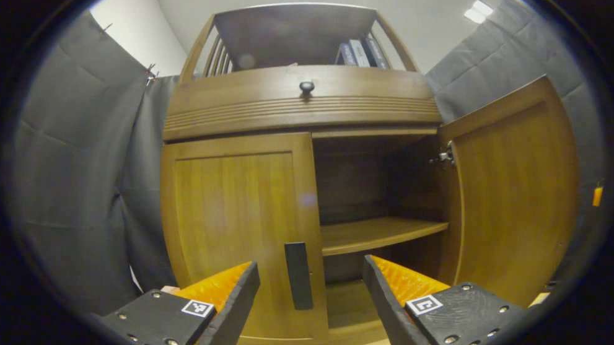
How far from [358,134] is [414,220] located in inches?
12.07

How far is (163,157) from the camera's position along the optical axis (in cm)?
30.0

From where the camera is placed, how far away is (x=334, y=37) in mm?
623

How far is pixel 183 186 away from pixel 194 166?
46 mm

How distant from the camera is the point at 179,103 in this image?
1.056 ft

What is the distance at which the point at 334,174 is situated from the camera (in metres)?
0.654

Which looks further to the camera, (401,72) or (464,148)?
(401,72)

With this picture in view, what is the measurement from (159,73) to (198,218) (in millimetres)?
1392

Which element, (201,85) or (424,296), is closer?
(424,296)

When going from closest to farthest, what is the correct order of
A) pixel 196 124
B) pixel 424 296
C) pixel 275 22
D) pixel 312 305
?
pixel 424 296 < pixel 312 305 < pixel 196 124 < pixel 275 22

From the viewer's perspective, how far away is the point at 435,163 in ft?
1.250

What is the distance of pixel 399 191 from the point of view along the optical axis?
56.5cm

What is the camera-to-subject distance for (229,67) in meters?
0.714

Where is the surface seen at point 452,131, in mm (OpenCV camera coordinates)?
(290, -89, 309)

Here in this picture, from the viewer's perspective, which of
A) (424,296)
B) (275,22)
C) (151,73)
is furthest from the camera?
(151,73)

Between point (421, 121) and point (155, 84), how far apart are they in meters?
1.454

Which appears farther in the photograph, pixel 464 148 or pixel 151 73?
pixel 151 73

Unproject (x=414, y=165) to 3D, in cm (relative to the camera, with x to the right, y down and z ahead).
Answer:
(28.7, -2.0, 47.1)

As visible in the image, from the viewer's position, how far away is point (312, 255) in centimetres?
30.0

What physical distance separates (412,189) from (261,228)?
0.412 m

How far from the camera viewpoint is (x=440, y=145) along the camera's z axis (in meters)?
0.356

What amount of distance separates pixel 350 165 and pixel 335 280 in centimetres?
47.9

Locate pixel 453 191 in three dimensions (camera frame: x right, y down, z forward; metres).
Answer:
(0.295, 0.046, 0.321)
